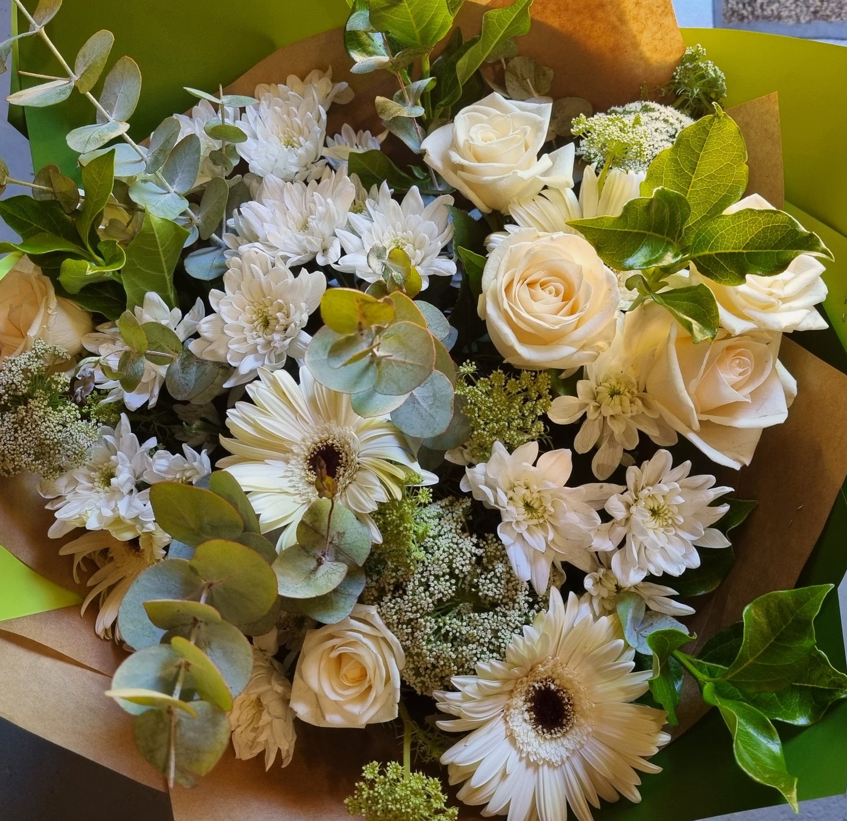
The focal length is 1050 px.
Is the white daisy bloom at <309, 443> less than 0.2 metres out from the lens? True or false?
False

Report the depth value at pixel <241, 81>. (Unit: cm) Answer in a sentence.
The camera sees pixel <241, 81> at a depth of 54.6 centimetres.

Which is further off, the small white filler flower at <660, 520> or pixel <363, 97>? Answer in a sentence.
Between pixel <363, 97> and the small white filler flower at <660, 520>, the one that lies farther from the camera is pixel <363, 97>.

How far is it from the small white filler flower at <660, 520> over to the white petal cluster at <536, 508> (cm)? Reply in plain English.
Straight-line distance, the small white filler flower at <660, 520> to the white petal cluster at <536, 508>: 5.8 centimetres.

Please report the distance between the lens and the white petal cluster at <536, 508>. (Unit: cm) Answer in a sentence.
The white petal cluster at <536, 508> is at a depth of 46.4 centimetres.

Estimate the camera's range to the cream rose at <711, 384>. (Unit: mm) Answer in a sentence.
In this image, the depth of the cream rose at <711, 384> is roughly 460 millimetres.

